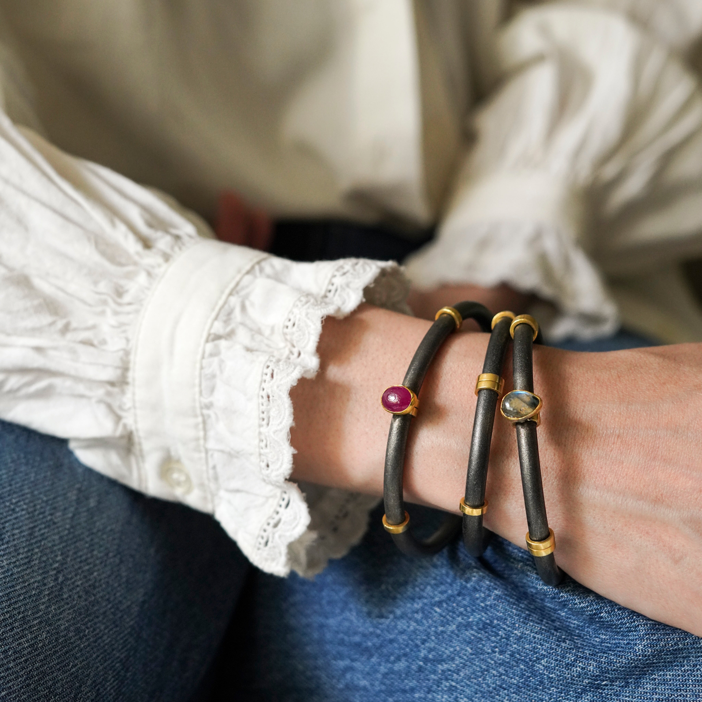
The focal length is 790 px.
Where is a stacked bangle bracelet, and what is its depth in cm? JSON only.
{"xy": [527, 445], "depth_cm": 20.5}
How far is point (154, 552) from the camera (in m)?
0.26
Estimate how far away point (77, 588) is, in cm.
23.6
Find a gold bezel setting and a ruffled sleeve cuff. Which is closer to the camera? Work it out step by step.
Gold bezel setting: pixel (526, 417), depth ≈ 20.5 cm
Ruffled sleeve cuff: pixel (240, 396), depth ≈ 23.1 cm
Depths: 20.5 < 23.1
Closer: gold bezel setting
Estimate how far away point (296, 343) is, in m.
0.23
